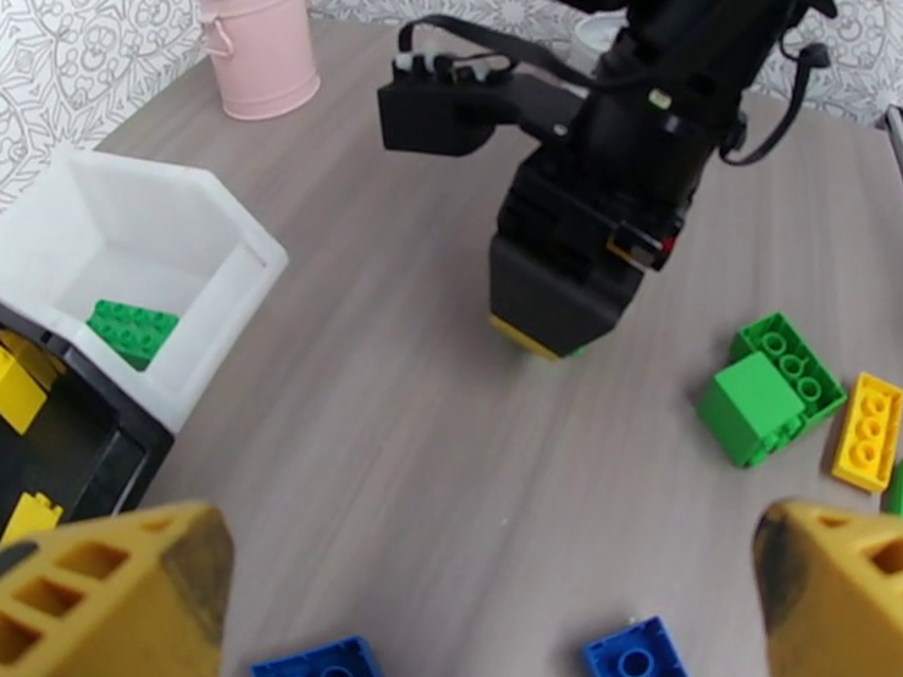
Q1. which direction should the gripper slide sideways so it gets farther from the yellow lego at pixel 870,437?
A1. Left.

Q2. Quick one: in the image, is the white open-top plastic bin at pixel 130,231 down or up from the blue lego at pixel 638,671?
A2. Up.

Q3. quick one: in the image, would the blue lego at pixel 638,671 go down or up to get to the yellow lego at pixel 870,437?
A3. Up.

